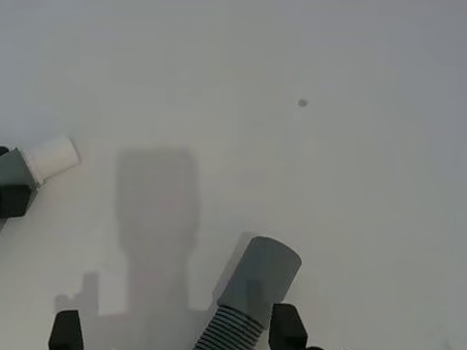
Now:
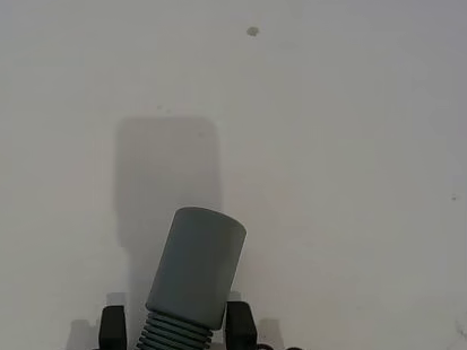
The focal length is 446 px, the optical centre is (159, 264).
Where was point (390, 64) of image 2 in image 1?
[407, 144]
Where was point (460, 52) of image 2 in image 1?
[458, 140]
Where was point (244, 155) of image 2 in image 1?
[294, 200]
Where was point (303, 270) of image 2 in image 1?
[333, 289]
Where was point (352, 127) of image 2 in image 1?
[375, 187]
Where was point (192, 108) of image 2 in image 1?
[256, 161]
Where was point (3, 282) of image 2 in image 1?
[104, 278]
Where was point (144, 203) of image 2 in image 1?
[216, 229]
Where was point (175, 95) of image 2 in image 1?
[244, 149]
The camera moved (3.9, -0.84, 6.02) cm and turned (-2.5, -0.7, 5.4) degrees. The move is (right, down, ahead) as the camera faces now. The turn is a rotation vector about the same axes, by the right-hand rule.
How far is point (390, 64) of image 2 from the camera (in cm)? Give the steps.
Same point in image 1: (407, 144)
Lens distortion: small
Corrected for the turn = (407, 144) rotated by (2.5, 0.7, -5.4) degrees = (404, 98)
Parallax in y = 98 - 64 = 34 px
Pixels from centre = 98 - 264 = -166 px
Depth = (focal length * move down - pixels from centre * move ahead) / parallax = (446 * (-0.84) - (-166) * 6.02) / 34 = (-374.64 - (-999.32)) / 34 = 624.68 / 34 = 18.4 cm
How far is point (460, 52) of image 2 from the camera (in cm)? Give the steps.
Same point in image 1: (458, 140)
Lens distortion: too large to triangulate
Depth ~ 18.7 cm
